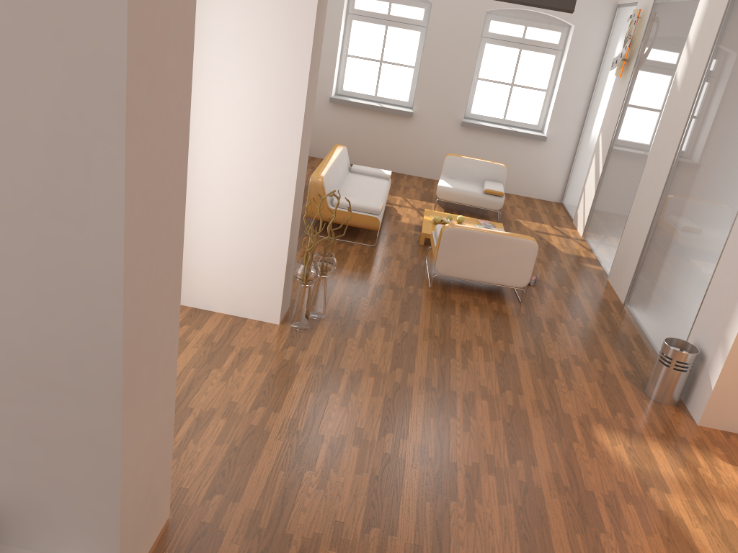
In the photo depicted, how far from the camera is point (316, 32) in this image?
13.8ft

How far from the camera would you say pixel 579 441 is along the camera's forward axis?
416 centimetres

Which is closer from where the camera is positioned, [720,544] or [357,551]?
[357,551]

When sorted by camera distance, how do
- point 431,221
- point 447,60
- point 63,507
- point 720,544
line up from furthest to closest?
point 447,60
point 431,221
point 720,544
point 63,507

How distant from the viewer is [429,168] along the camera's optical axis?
34.0 feet

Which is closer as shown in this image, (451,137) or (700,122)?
(700,122)

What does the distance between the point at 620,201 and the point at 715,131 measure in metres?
2.13

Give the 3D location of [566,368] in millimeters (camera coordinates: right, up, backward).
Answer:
(1570, -729, -5072)

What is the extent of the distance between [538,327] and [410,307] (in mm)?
1158

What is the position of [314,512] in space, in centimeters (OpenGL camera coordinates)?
(-27, -118, -321)

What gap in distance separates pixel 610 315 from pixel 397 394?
9.58 feet

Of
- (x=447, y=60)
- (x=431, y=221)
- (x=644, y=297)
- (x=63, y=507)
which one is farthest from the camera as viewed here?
(x=447, y=60)

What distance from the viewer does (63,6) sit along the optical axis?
1740 millimetres

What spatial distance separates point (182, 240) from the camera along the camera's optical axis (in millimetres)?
2489

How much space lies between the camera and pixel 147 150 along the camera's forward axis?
2.02 m

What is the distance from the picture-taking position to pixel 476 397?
14.6 ft

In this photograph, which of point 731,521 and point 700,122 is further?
point 700,122

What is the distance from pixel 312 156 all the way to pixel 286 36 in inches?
250

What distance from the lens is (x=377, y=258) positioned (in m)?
6.65

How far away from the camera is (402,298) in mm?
5817

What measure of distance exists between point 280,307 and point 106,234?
297 centimetres

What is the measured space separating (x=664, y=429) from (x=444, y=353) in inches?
64.4

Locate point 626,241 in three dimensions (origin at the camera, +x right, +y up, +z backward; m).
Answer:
(2.76, 0.37, -6.84)
